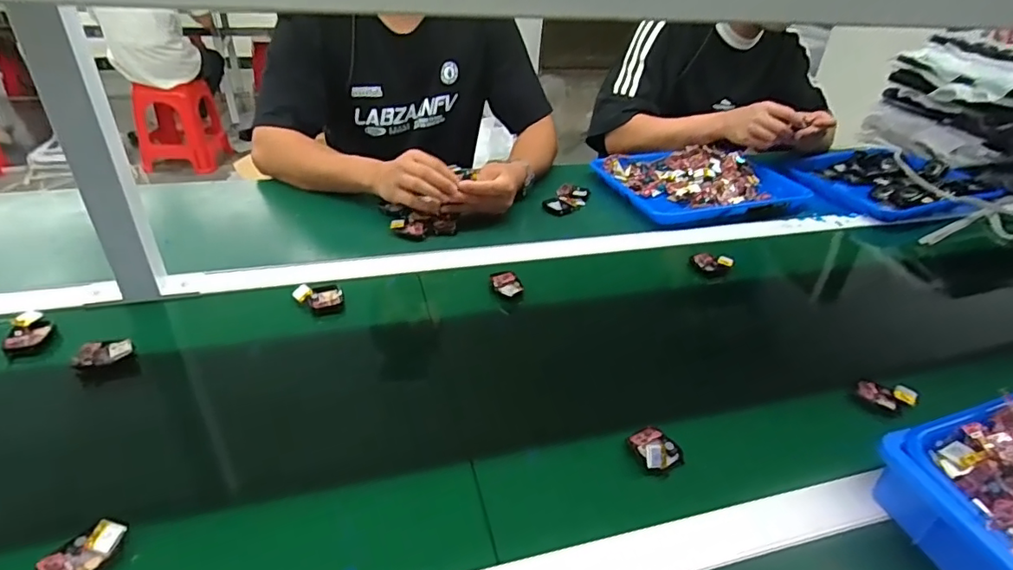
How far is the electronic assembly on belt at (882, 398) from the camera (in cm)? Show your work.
Endpoints: (854, 393), (918, 401)
Real span ≈ 6.7 cm
Apparent span = √((918 - 854)² + (401 - 393)²) = 64 px
Focal length ≈ 550 px
Depth = focal length · real span / apparent span = 550 · 6.7 / 64 = 57.6 cm
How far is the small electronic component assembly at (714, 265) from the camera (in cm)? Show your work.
Endpoints: (689, 259), (734, 265)
Real span ≈ 6.5 cm
Apparent span = √((734 - 689)² + (265 - 259)²) = 45 px
Depth = focal length · real span / apparent span = 550 · 6.5 / 45 = 79.4 cm
